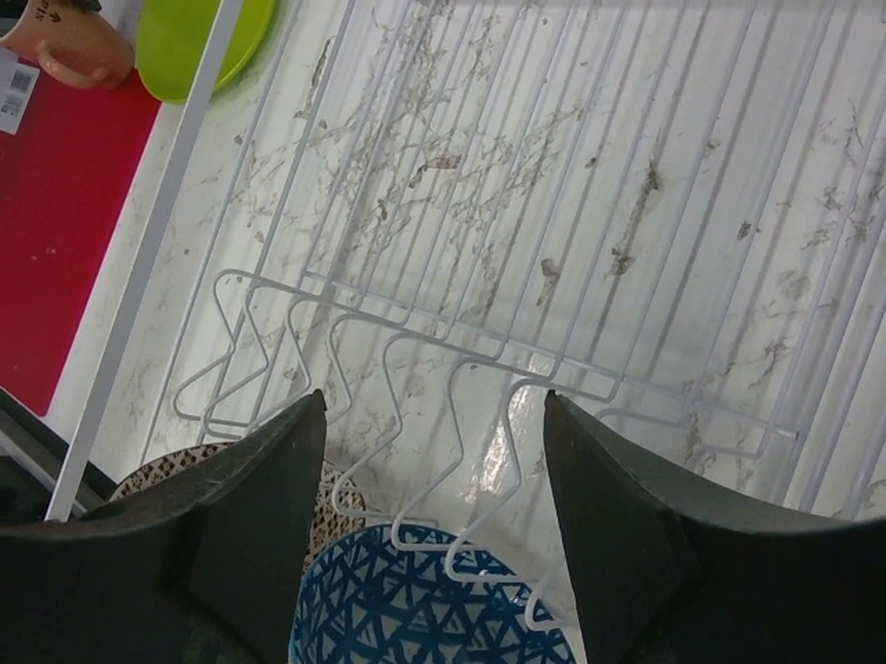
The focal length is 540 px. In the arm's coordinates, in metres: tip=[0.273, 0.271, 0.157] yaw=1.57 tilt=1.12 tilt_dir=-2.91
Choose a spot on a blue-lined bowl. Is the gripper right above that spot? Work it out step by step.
Blue-lined bowl: pixel (377, 602)
Where the gripper would land: (558, 424)
Error right in the image ≈ -0.073 m
Error up in the image ≈ -0.079 m
Image right, in the arm's axes = (cos(yaw), sin(yaw)) = (cos(1.57), sin(1.57)) = (0.001, 1.000)
Image up, in the arm's axes = (-sin(yaw), cos(yaw)) = (-1.000, 0.001)
Move = error right × image right + error up × image up = -0.073 × (0.001, 1.000) + (-0.079) × (-1.000, 0.001) = (0.079, -0.073) m
Target = tip + move = (0.273, 0.271) + (0.079, -0.073) = (0.352, 0.198) m
Distance to move = √(0.079² + (-0.073)²) = 0.108 m
Lined up (within 0.02 m)? 0.108 ≥ 0.02, so no
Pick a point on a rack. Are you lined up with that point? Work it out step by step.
Rack: pixel (505, 201)
Where the gripper would land: (558, 424)
Error right in the image ≈ -0.022 m
Error up in the image ≈ 0.125 m
Image right, in the arm's axes = (cos(yaw), sin(yaw)) = (cos(1.57), sin(1.57)) = (0.001, 1.000)
Image up, in the arm's axes = (-sin(yaw), cos(yaw)) = (-1.000, 0.001)
Move = error right × image right + error up × image up = -0.022 × (0.001, 1.000) + 0.125 × (-1.000, 0.001) = (-0.125, -0.022) m
Target = tip + move = (0.273, 0.271) + (-0.125, -0.022) = (0.148, 0.249) m
Distance to move = √((-0.125)² + (-0.022)²) = 0.127 m
Lined up (within 0.02 m)? 0.127 ≥ 0.02, so no
